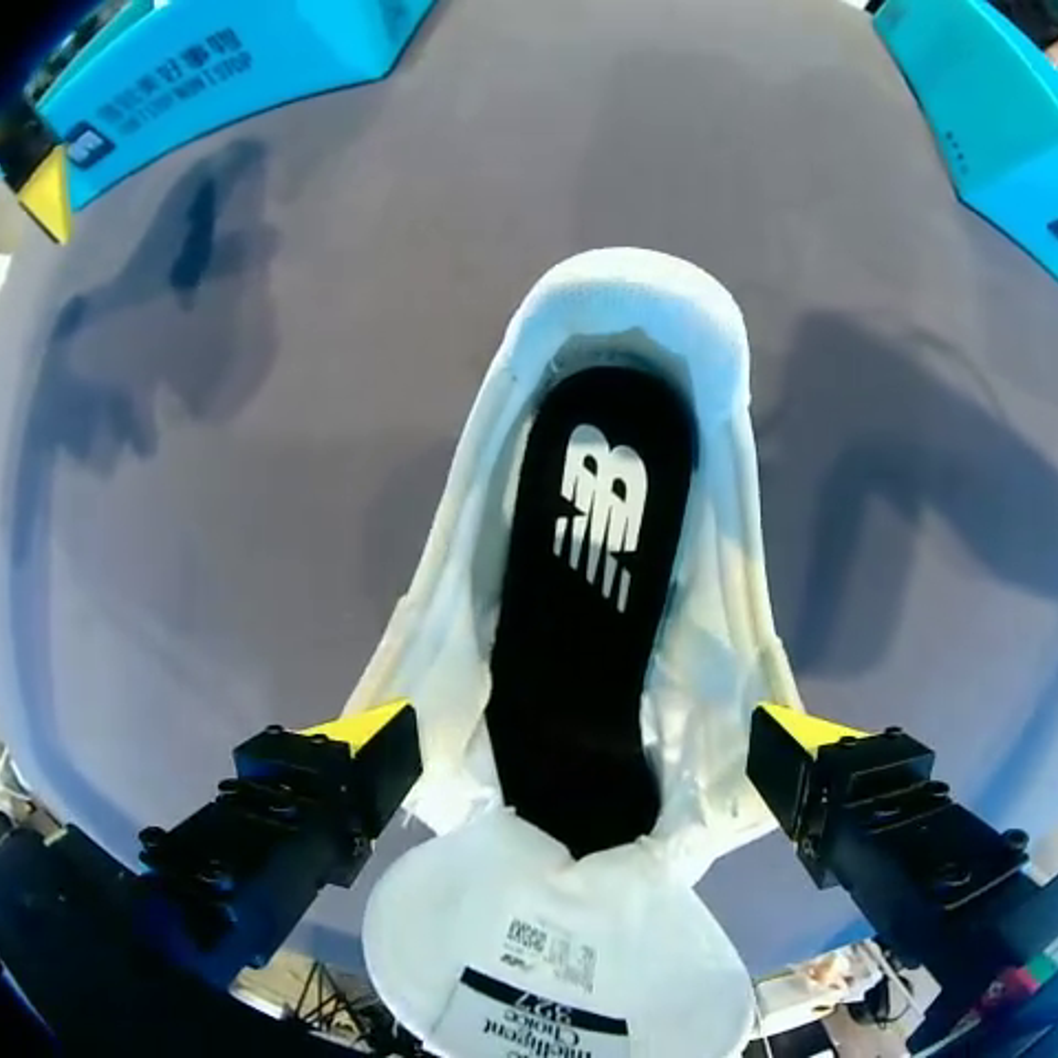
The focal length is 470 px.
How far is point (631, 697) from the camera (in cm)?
15.6
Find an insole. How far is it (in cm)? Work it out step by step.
Pixel: (611, 446)
Opposite edges: (501, 602), (659, 618)
Apparent size = √((659 − 501)² + (618 − 602)²) = 159 px
Physical size ≈ 5.4 cm
Depth = focal length × physical size ÷ apparent size = 470 × 5.4 ÷ 159 = 16.0 cm
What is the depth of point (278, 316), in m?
0.169
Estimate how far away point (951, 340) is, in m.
0.200
